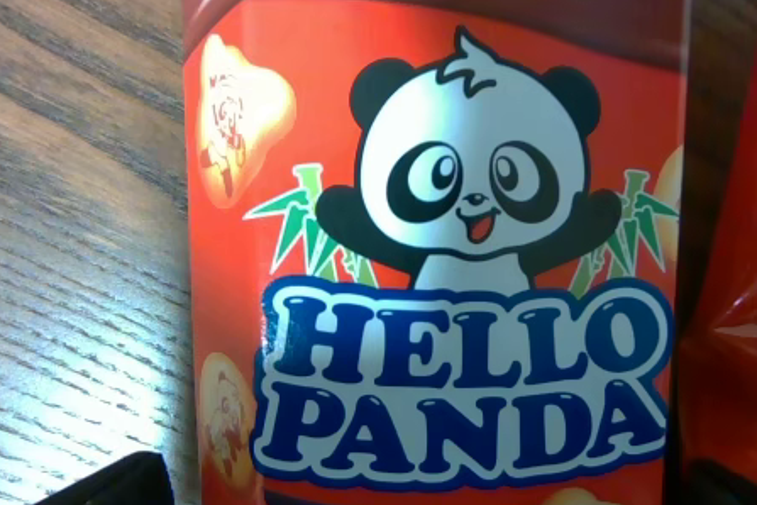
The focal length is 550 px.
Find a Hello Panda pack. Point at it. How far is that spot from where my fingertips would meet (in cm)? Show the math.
Where the fingertips would meet: pixel (413, 485), depth ~ 9.5 cm
Hello Panda pack: pixel (436, 122), depth ~ 7.0 cm
Ahead = object depth - fingertip depth = 7.0 - 9.5 = -2.5 cm
Right of the fingertips ~ 0.3 cm
Down from the fingertips ~ -5.5 cm
Total distance = sqrt(ahead**2 + right**2 + down**2) = sqrt((-2.5)**2 + 0.3**2 + (-5.5)**2) = 6.0 cm
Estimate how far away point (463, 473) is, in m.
0.076
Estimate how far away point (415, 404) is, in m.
0.074
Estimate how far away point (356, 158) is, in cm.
6.9
